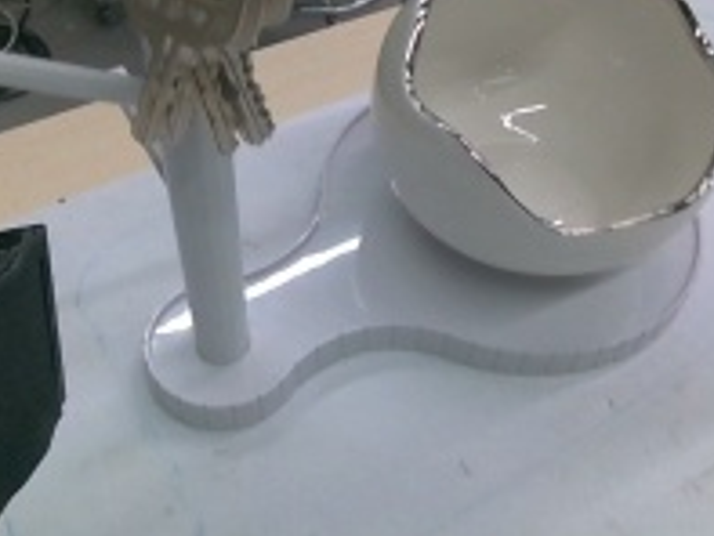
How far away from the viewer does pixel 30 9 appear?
1550mm

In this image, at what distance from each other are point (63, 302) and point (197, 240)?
108mm

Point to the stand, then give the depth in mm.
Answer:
[204,237], 240 mm

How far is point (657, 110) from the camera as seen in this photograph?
0.321 meters

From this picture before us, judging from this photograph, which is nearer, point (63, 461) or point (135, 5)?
point (135, 5)

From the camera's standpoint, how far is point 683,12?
0.306 m

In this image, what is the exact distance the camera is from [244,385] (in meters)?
0.286

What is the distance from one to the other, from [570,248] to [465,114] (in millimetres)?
101

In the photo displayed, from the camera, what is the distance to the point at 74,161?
397 millimetres

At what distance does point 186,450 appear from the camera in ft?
0.932

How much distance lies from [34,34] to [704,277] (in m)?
1.466

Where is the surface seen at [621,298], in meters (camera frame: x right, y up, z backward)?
(0.106, -0.012, -0.321)

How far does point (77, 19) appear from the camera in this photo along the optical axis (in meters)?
1.540

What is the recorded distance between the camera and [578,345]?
307mm

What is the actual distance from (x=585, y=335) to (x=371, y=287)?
85 millimetres

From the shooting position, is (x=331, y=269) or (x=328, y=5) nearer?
(x=331, y=269)

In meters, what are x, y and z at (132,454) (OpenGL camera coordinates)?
(-0.080, -0.066, -0.282)

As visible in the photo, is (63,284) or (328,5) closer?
(63,284)
